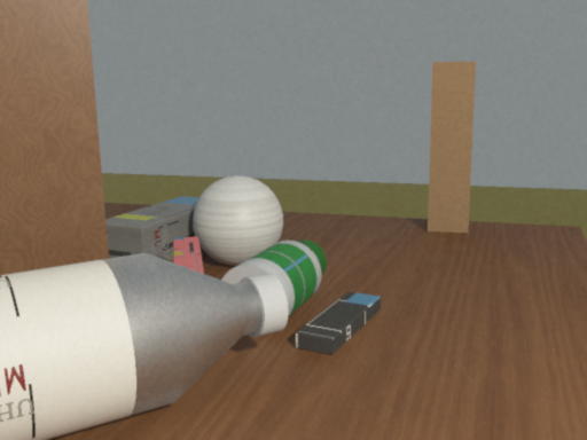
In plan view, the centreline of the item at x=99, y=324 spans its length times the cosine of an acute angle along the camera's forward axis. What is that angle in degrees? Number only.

59

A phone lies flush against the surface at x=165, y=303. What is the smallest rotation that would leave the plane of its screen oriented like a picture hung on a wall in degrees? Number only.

38

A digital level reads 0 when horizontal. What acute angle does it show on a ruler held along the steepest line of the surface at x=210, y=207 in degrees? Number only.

63

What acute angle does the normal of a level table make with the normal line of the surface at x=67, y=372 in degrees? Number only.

82

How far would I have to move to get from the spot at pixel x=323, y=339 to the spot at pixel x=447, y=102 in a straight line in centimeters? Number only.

31.4

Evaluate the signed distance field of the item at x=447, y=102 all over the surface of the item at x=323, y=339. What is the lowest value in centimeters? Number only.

21.5

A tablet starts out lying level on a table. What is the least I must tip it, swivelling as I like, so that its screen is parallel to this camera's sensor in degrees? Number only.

77

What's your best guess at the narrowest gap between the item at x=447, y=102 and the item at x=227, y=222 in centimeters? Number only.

16.0

